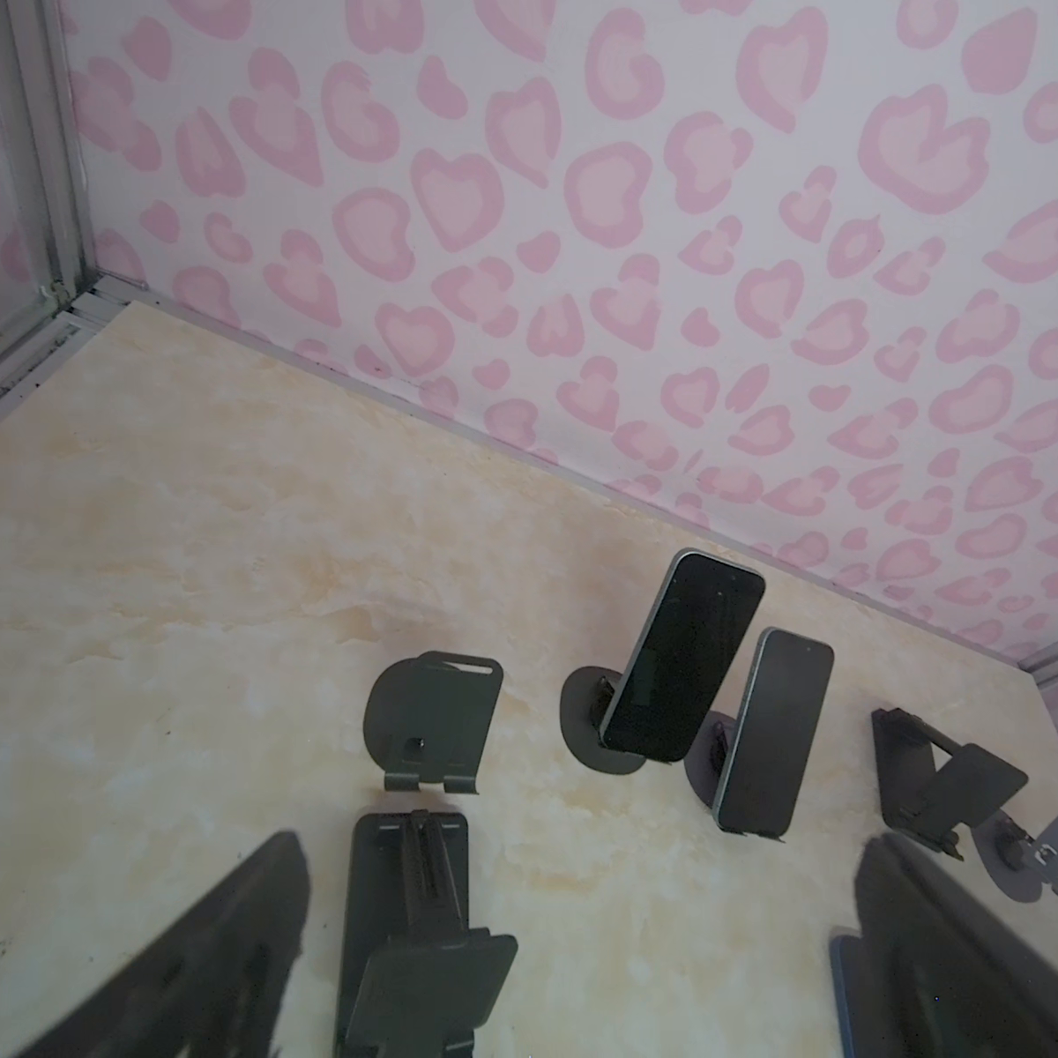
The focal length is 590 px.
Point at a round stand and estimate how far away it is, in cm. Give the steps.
Location: (706, 777)
Endpoints: (695, 793), (719, 712)
Span in pixels = √((719 − 695)² + (793 − 712)²) = 84 px
Actual span ≈ 6.9 cm
Depth = focal length × actual span / span in pixels = 590 × 6.9 / 84 = 48.5 cm
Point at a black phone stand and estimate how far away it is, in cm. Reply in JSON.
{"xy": [424, 972], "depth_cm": 27.0}
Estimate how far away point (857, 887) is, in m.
0.098
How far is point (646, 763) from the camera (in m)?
0.475
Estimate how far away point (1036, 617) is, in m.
0.767
